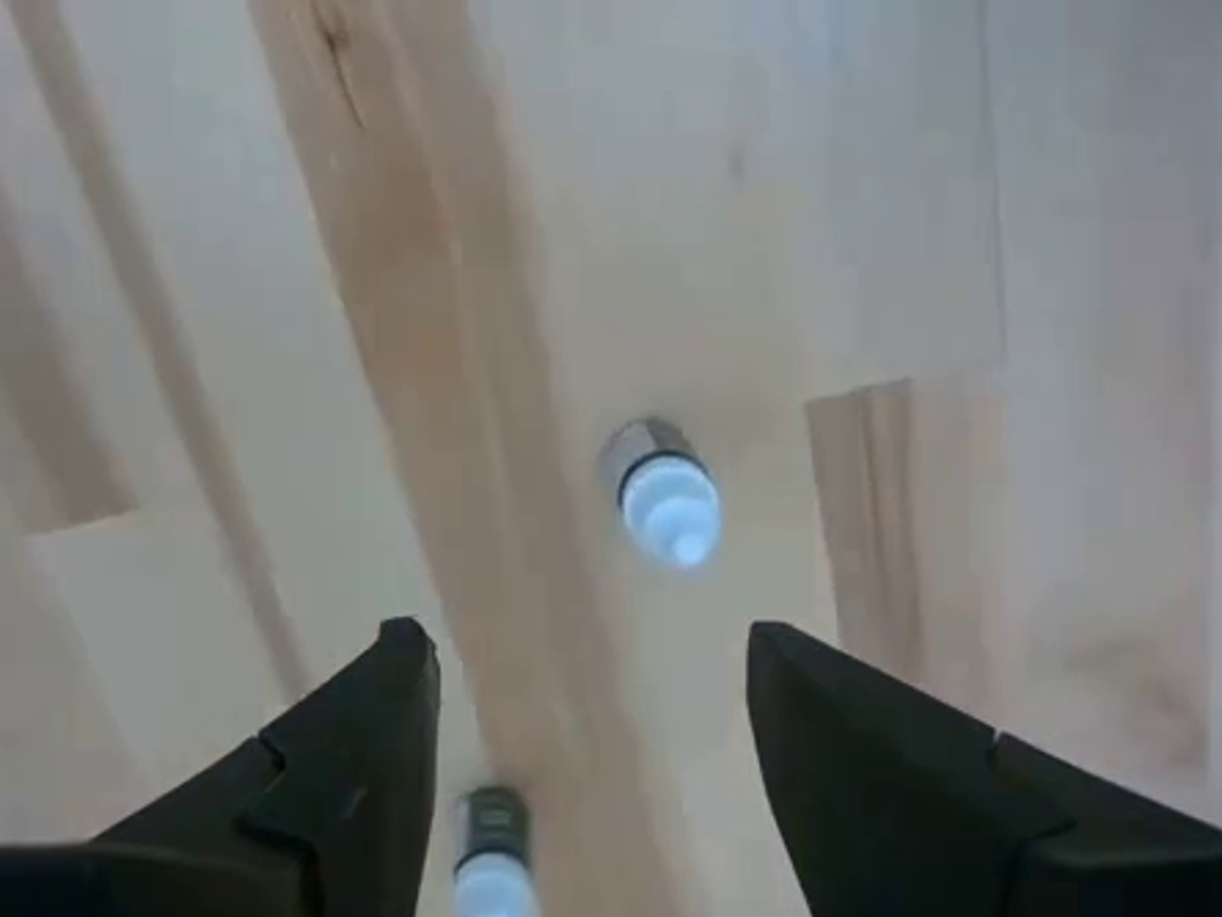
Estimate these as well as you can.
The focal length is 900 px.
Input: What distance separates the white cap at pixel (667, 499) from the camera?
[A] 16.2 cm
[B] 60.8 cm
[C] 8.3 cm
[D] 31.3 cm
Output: A
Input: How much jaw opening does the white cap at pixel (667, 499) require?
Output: 1.7 cm
